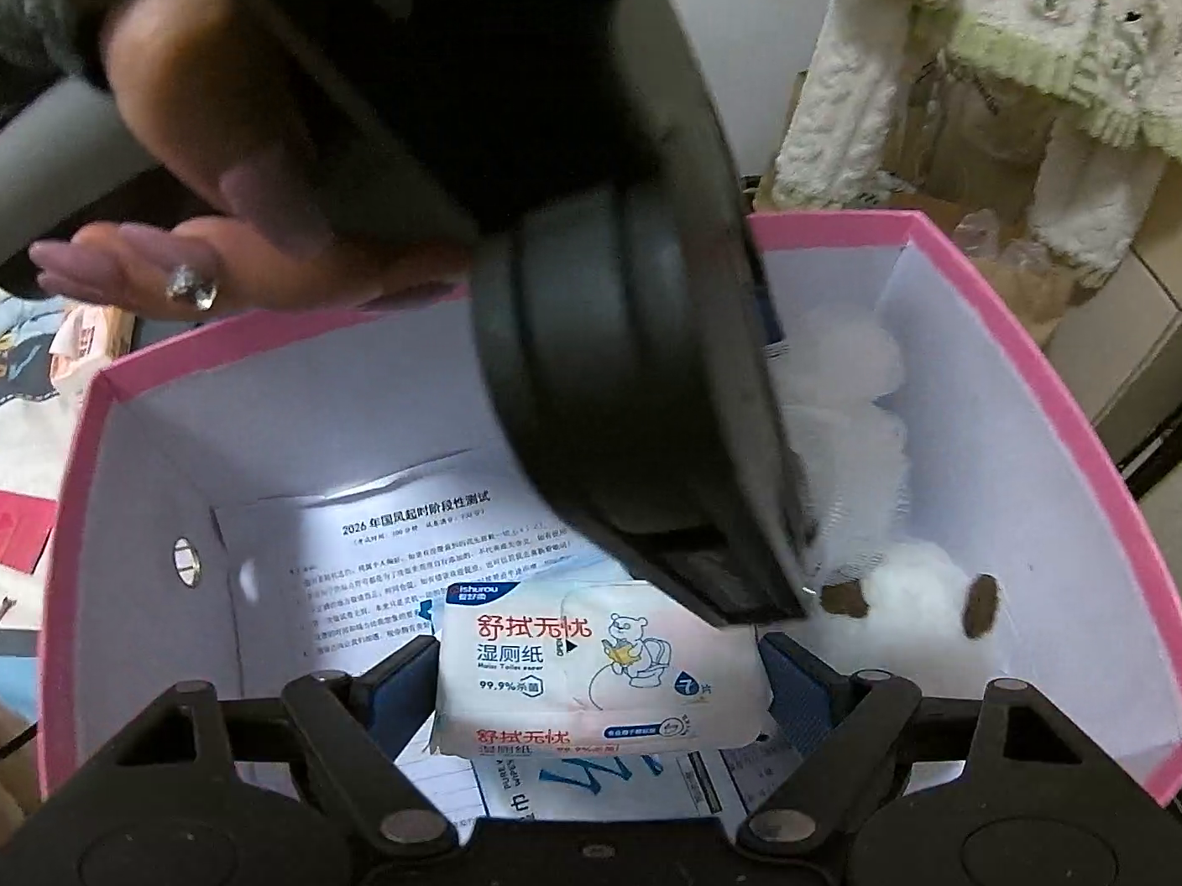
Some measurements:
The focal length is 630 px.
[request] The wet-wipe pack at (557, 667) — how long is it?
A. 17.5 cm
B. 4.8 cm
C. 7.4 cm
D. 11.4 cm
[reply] C
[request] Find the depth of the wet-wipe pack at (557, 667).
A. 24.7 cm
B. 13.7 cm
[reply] B
